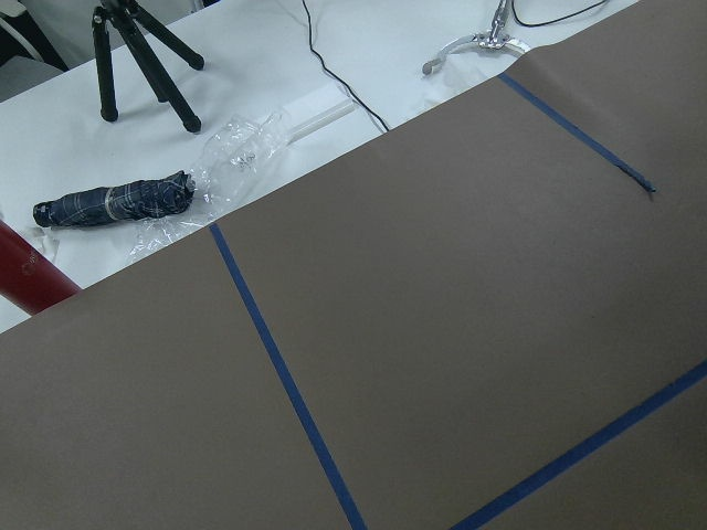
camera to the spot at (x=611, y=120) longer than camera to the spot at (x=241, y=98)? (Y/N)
N.
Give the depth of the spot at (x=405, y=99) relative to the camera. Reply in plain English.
Around 0.808 m.
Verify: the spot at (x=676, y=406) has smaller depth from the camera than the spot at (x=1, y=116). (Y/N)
Y.
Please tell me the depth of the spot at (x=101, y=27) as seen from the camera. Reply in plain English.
0.788 m from the camera.
